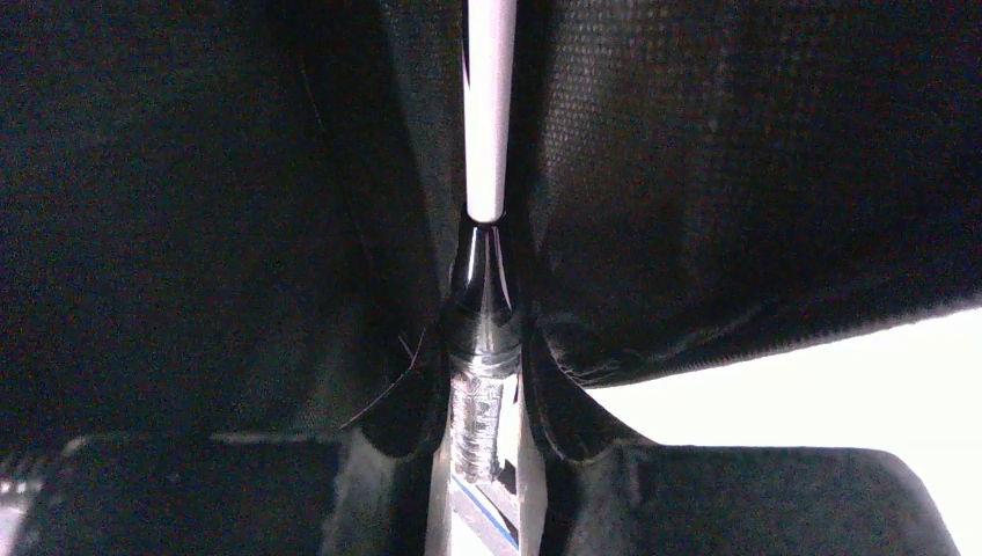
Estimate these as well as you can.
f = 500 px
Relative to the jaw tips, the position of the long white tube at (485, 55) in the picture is higher.
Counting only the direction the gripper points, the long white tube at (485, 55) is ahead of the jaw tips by 1.8 centimetres.
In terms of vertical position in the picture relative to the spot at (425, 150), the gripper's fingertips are further down.
